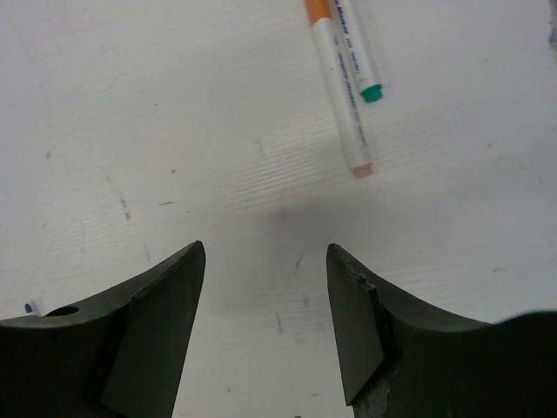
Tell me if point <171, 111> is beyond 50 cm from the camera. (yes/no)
No
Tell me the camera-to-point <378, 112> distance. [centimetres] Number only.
20.1
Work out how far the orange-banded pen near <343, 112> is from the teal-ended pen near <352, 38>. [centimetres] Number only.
4.1
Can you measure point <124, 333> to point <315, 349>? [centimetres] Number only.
17.7
